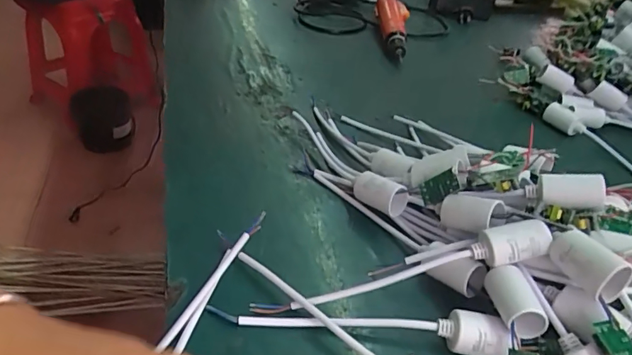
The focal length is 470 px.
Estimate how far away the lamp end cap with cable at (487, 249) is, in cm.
33.8
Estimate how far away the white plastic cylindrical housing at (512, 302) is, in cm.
31.9
